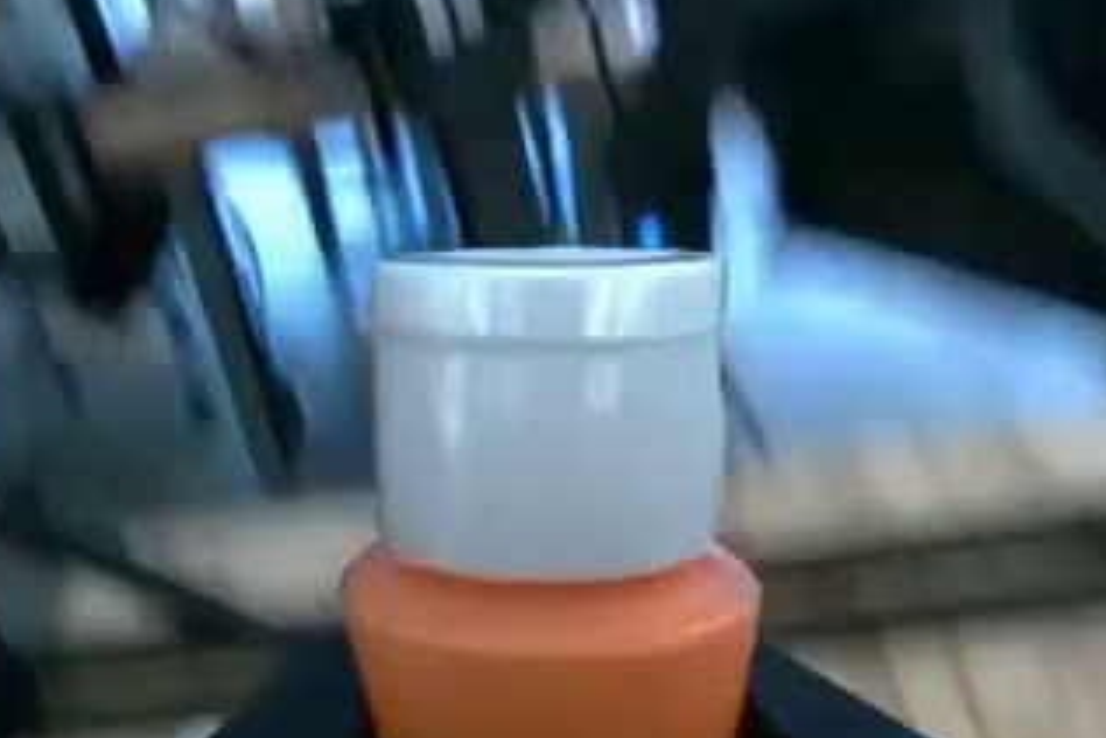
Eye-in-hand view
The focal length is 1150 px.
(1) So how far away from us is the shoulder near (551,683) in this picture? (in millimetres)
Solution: The depth is 76 millimetres.
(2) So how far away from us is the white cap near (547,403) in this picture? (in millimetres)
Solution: The depth is 77 millimetres.
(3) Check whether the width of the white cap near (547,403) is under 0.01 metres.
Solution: Nope.
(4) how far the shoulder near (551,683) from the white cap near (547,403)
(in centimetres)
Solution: My estimate is 1.9 centimetres.
